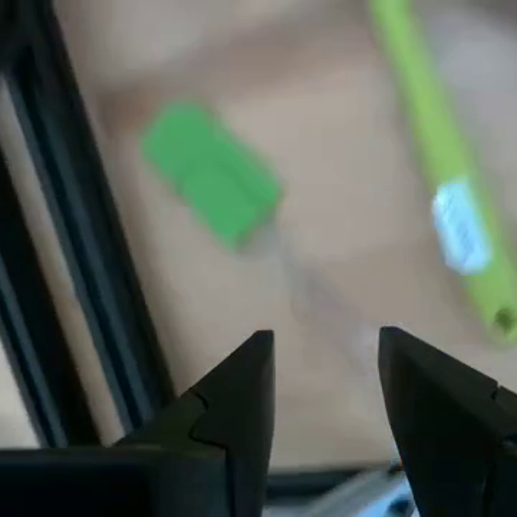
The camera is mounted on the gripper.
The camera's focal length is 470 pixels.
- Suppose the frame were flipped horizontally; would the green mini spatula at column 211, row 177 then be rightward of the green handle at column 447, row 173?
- yes
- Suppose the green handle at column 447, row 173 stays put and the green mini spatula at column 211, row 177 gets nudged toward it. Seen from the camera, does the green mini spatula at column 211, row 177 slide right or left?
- right
